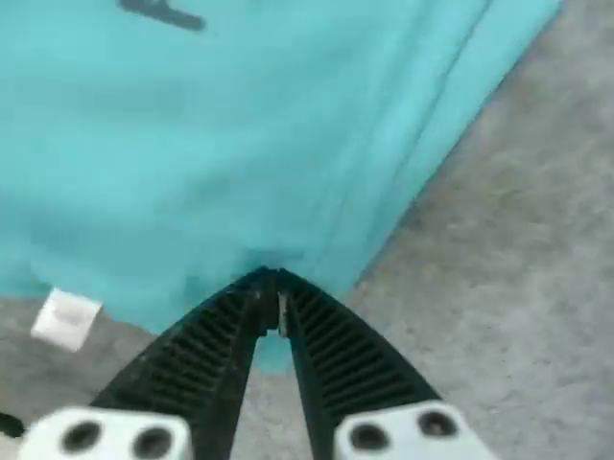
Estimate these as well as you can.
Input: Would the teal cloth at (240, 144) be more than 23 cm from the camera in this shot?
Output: No.
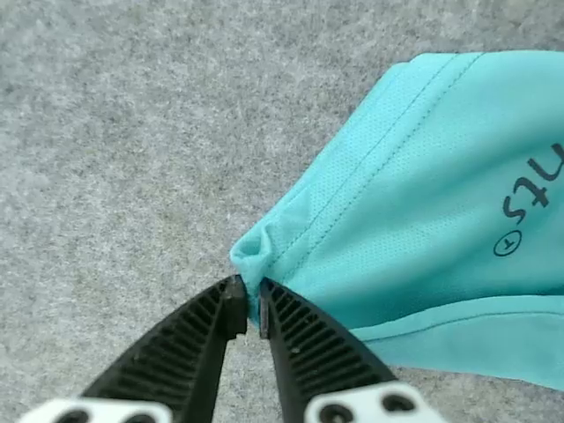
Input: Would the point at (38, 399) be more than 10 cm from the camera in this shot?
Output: Yes.
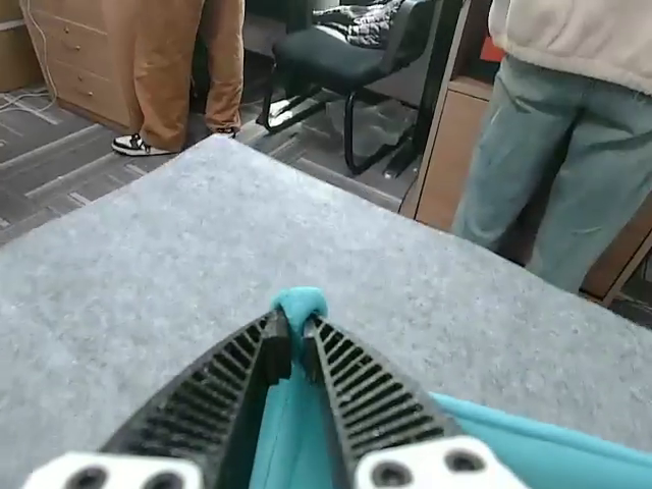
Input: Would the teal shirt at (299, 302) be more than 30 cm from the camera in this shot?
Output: No.
